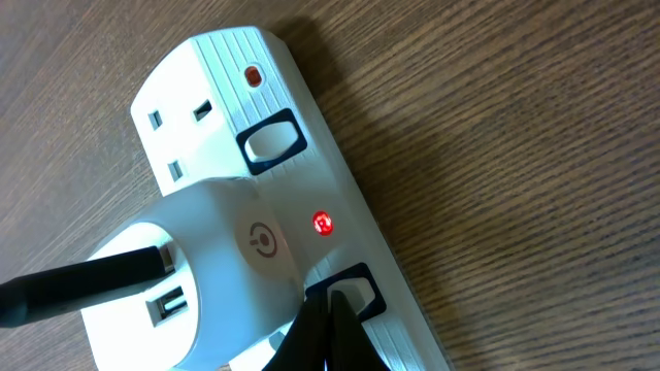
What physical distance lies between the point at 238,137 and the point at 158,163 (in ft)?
0.132

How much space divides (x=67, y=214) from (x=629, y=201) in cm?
26.7

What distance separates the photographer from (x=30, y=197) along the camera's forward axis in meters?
0.225

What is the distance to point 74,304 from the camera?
0.064m

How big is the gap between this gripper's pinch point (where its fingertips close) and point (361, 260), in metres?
0.017

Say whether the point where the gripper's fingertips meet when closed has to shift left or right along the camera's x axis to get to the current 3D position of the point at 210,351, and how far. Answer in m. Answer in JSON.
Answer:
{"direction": "left", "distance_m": 0.027}

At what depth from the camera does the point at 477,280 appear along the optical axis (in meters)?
0.102

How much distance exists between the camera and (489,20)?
97 millimetres

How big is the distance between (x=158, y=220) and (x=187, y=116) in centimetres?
5.0

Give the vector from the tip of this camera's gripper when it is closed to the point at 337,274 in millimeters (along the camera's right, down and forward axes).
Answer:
(3, -8, 4)

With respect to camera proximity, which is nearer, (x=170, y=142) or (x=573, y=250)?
(x=573, y=250)

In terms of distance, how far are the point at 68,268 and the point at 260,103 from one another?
2.74 inches

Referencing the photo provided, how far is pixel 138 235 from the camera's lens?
82 mm

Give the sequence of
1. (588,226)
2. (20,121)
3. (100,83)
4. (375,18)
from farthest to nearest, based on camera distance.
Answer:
1. (20,121)
2. (100,83)
3. (375,18)
4. (588,226)

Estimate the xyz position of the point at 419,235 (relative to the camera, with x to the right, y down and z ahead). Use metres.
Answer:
(0.030, 0.017, 0.109)

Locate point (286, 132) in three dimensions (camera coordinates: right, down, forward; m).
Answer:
(-0.013, -0.017, 0.108)

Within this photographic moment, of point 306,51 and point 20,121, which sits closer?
point 306,51

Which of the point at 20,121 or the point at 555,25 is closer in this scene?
the point at 555,25

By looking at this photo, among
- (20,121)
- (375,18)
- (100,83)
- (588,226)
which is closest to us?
(588,226)

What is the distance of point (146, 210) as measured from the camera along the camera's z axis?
87 millimetres

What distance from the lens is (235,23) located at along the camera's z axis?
13.9cm

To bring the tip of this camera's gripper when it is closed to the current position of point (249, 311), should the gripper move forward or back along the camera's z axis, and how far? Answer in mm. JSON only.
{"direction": "back", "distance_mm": 18}

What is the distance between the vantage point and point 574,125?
3.51 inches

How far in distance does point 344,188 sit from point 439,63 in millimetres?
49

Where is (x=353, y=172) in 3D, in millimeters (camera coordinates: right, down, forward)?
(9, -4, 119)

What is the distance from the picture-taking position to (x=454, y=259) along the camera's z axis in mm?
105

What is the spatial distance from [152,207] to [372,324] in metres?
0.069
